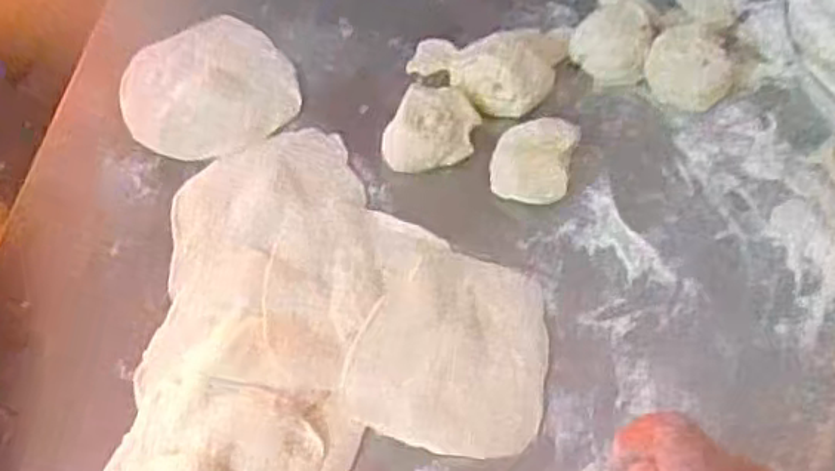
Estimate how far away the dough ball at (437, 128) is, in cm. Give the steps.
Edges: (387, 124), (481, 124)
Physical span ≈ 5.7 cm
Apparent span = 481 − 387 = 94 px
Focal length ≈ 890 px
Depth = focal length × physical span / apparent span = 890 × 5.7 / 94 = 54.0 cm
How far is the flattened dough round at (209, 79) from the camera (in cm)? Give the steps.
Edges: (126, 127), (287, 56)
Physical span ≈ 11.3 cm
Apparent span = √((287 − 126)² + (127 − 56)²) = 176 px
Depth = focal length × physical span / apparent span = 890 × 11.3 / 176 = 57.1 cm
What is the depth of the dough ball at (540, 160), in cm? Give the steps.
Edges: (489, 161), (570, 161)
Physical span ≈ 4.8 cm
Apparent span = 570 − 489 = 81 px
Depth = focal length × physical span / apparent span = 890 × 4.8 / 81 = 52.7 cm
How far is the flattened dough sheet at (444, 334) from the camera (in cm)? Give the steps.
Edges: (434, 235), (434, 454)
Physical span ≈ 12.0 cm
Apparent span = 454 − 235 = 219 px
Depth = focal length × physical span / apparent span = 890 × 12.0 / 219 = 48.8 cm
